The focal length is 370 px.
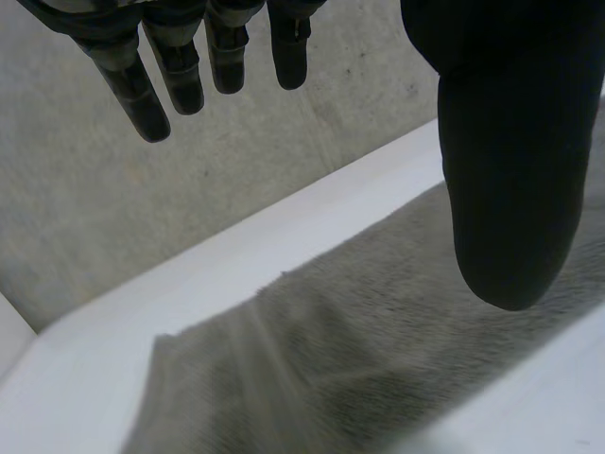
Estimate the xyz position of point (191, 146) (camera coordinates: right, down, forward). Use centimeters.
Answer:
(-18.3, -13.7, 60.6)

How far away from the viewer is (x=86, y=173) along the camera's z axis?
1.857ft

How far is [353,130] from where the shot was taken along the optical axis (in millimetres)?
689

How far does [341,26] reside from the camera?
64.1 centimetres

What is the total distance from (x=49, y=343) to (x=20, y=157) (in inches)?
10.71

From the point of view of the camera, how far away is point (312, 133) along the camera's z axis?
0.666 m

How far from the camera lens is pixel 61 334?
1.743 feet

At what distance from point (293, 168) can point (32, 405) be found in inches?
19.20

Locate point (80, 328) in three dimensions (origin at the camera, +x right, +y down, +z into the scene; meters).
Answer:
(-0.315, 0.139, 0.520)

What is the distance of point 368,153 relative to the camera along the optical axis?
706mm

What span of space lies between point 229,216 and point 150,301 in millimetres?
203

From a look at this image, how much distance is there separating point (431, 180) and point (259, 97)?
32.3 cm

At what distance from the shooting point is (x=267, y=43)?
0.608 m

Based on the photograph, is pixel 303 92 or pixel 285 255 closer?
pixel 285 255

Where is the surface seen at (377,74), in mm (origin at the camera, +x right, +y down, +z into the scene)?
(137, -287, 681)

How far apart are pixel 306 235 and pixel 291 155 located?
226mm

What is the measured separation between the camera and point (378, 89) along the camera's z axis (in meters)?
0.688

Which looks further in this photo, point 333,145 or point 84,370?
point 333,145

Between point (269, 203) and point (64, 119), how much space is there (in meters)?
0.338

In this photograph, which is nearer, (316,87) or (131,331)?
(131,331)

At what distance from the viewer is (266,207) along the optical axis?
0.666 meters
